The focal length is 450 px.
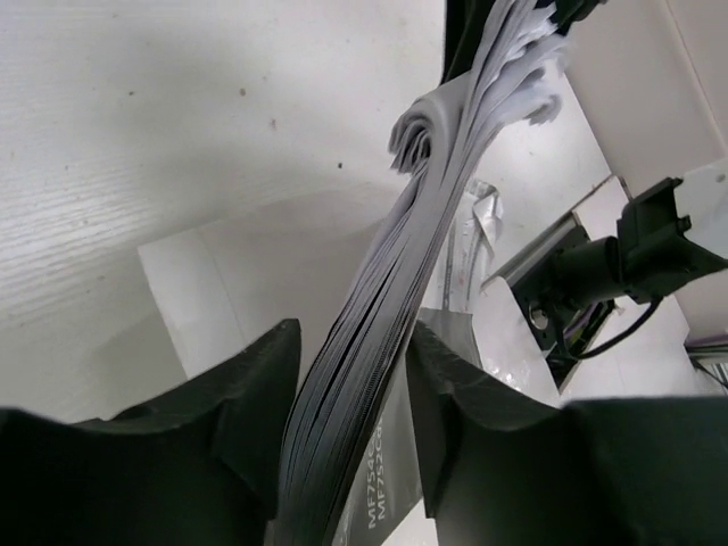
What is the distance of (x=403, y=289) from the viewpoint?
0.379 ft

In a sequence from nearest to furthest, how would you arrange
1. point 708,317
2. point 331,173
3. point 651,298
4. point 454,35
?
point 454,35 → point 331,173 → point 651,298 → point 708,317

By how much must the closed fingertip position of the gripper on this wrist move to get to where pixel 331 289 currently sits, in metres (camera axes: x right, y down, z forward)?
(-0.016, -0.010, 0.122)

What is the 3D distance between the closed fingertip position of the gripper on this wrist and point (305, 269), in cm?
12.2

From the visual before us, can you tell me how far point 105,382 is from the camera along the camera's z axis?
0.657 feet

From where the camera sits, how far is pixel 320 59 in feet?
1.133

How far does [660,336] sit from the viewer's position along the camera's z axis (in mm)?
626

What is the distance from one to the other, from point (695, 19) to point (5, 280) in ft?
2.521

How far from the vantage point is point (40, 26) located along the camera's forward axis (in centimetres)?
22.3

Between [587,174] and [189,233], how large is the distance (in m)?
0.570

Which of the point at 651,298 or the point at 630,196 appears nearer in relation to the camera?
the point at 651,298

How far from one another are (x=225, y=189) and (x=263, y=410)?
0.189 metres

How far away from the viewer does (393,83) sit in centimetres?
39.5

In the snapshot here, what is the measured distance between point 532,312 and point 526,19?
341 mm

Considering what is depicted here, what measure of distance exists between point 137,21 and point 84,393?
0.212 metres

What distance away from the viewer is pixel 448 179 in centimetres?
11.7

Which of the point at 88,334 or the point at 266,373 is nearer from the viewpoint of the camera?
the point at 266,373

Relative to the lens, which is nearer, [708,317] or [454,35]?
[454,35]

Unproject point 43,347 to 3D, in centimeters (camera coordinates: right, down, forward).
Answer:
(-13.9, 2.9, 19.0)

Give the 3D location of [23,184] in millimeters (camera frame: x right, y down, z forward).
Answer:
(-152, -42, 195)

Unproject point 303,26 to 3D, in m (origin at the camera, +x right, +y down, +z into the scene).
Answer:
(-0.050, -0.197, 0.343)

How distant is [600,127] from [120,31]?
26.28 inches

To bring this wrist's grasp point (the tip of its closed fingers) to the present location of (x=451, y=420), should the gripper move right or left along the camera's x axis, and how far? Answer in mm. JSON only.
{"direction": "right", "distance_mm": 19}

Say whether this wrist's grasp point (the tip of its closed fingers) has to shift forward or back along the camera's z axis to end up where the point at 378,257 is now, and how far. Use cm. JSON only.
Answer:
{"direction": "back", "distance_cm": 2.6}

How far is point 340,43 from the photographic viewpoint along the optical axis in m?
0.365

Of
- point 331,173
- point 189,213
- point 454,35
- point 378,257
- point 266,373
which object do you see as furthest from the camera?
point 331,173

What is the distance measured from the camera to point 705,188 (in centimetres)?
33.8
